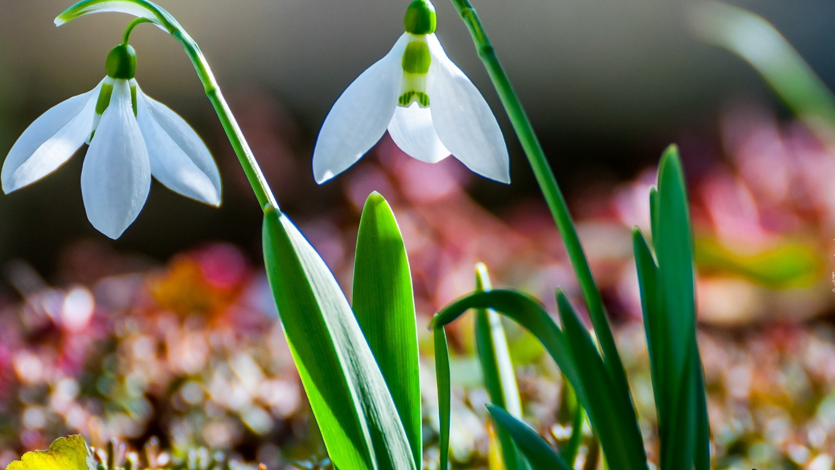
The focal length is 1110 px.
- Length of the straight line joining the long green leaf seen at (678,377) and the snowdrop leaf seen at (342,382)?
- Roughly 5.0 cm.
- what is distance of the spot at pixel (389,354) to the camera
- Roughly 18.7 cm.
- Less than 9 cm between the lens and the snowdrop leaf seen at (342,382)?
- No.
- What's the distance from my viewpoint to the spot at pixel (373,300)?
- Roughly 18.7 cm.
